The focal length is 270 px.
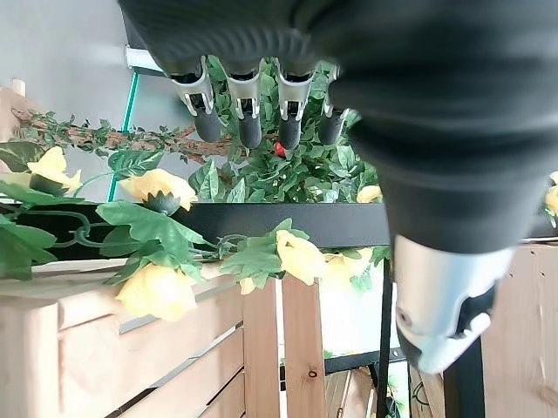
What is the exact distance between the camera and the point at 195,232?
0.123 m

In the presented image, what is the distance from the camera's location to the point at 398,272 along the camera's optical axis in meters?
0.080

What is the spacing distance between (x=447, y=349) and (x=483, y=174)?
0.059m

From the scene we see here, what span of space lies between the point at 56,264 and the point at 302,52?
128 mm

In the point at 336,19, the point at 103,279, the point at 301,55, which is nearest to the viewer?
the point at 336,19

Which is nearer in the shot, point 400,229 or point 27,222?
point 400,229

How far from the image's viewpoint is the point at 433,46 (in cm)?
4.5

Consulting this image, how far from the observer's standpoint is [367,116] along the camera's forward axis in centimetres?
6.1

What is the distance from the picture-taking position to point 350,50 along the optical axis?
0.054 meters

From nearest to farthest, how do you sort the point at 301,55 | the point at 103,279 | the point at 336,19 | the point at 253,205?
1. the point at 336,19
2. the point at 301,55
3. the point at 103,279
4. the point at 253,205

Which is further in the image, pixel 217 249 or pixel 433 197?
pixel 217 249

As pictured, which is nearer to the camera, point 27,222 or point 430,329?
point 430,329

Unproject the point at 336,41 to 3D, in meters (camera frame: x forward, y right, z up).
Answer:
(0.055, 0.010, 0.037)

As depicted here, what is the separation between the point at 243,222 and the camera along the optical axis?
14.8 centimetres

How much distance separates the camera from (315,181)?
23.35 inches

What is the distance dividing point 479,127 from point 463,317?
0.053 metres

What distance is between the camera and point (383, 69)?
0.052 m

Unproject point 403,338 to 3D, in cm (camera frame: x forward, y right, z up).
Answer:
(9.2, 4.0, -3.8)

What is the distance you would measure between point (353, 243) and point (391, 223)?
10.2cm

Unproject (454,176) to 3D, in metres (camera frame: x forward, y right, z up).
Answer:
(0.054, 0.033, 0.010)

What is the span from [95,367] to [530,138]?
0.142 meters

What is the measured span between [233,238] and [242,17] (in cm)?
9.7

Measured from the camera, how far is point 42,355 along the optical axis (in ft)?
0.273
